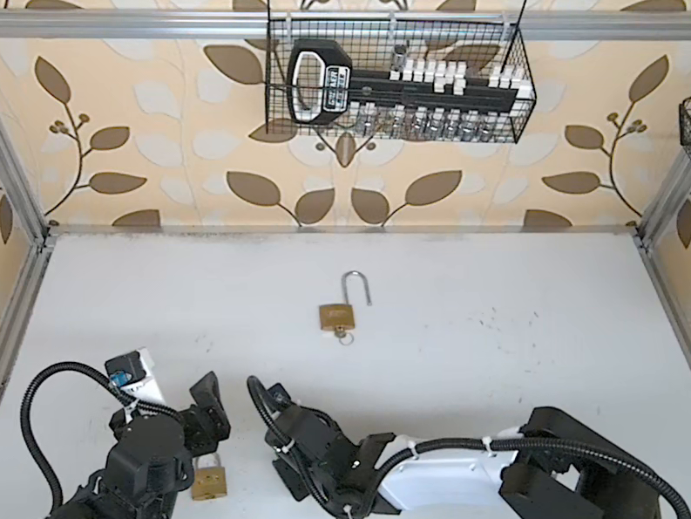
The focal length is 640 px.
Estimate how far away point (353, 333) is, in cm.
106.8
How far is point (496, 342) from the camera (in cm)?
106.4
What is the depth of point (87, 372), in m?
0.669
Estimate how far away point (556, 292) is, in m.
1.127
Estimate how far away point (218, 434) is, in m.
0.726
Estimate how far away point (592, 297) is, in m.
1.121
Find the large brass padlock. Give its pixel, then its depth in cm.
(333, 314), 108.4 cm
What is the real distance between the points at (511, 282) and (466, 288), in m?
0.082
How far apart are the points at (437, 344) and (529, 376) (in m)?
0.152
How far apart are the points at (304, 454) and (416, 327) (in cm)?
42.5
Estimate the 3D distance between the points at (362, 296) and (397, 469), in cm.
52.5
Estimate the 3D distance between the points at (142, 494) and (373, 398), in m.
0.486
